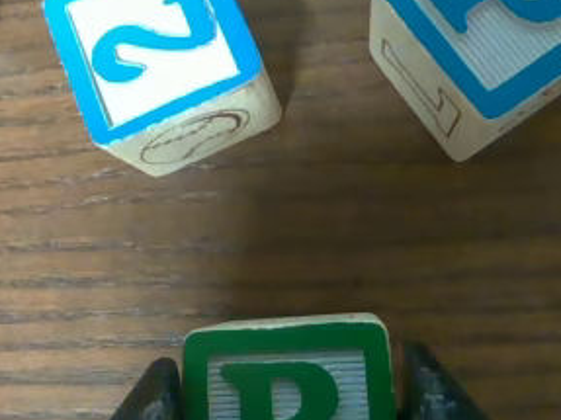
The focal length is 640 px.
Query: Order the surface at [509, 32] and the surface at [227, 145] by distance to the camera: which is closest?
Result: surface at [509, 32]
Query: The surface at [335, 168] — depth in millimetres? No need to be exact. Leave out the unit.
Result: 125
Query: The surface at [462, 20] from the surface at [296, 282], distance in millimetres? No need to be exact. Leave out the unit.
Result: 57
Query: Can you tell how far the surface at [219, 110] is from the camera in millimetres? No need to be exact. Leave out the unit.
Result: 105
Query: Please tell me whether the surface at [341, 235] or the surface at [462, 20] is farther from the camera.
Result: surface at [341, 235]
Query: distance the surface at [227, 145] and the surface at [335, 168]
Use millimetres. No need to be exact. Leave out the unit.
Result: 22
Query: Give me the range from the camera to the surface at [296, 282]. Use millimetres. No need to be exact. Leave out the unit.
Result: 123
